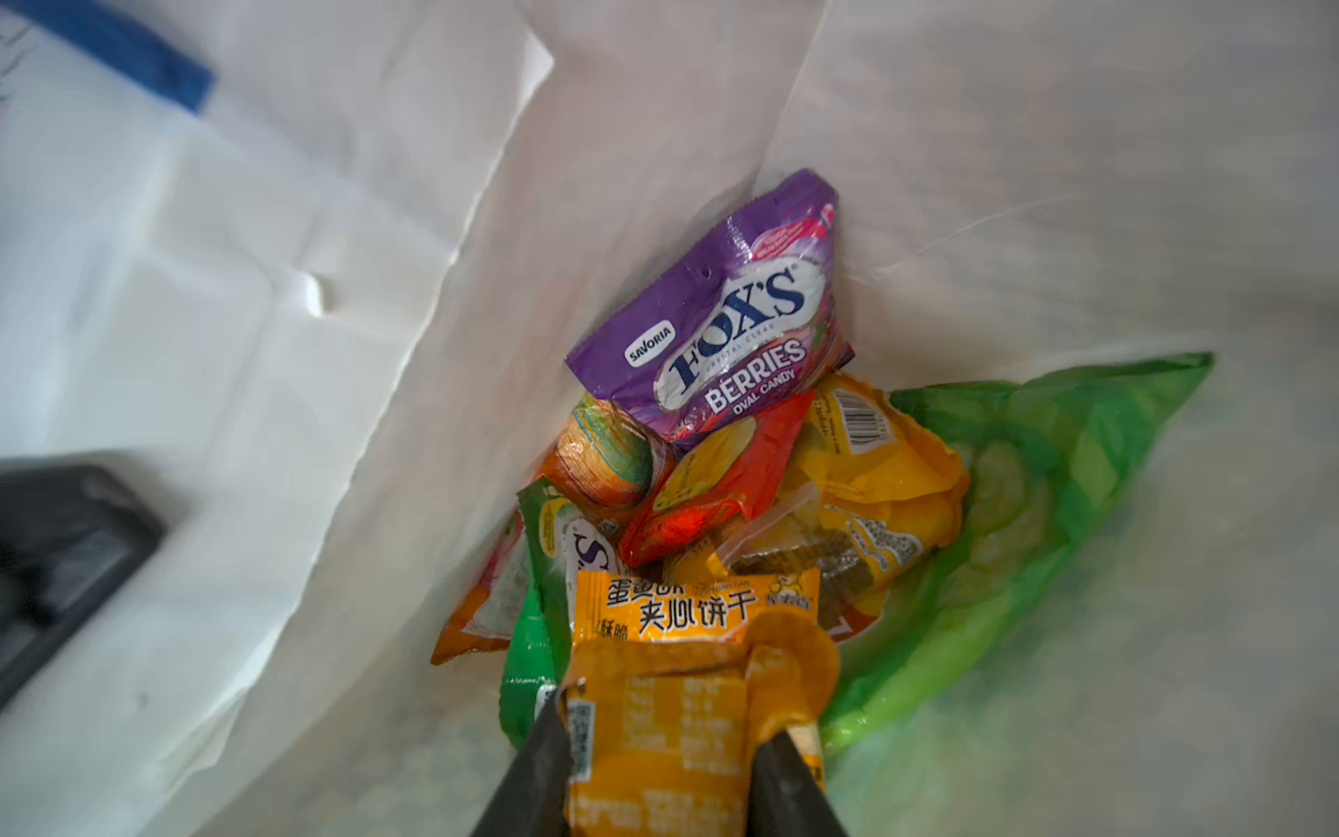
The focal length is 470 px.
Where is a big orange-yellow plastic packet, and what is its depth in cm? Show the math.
Location: (671, 710)
Edges: (569, 734), (814, 719)
Apparent size = √((814 − 569)² + (734 − 719)²) = 245 px
Actual size ≈ 4.0 cm
Depth = focal length × actual size / apparent size = 470 × 4.0 / 245 = 7.7 cm
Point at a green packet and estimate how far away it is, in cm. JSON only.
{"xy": [1053, 440], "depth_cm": 17.7}
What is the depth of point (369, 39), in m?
0.061
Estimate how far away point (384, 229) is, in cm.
7.6
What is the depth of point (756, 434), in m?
0.203
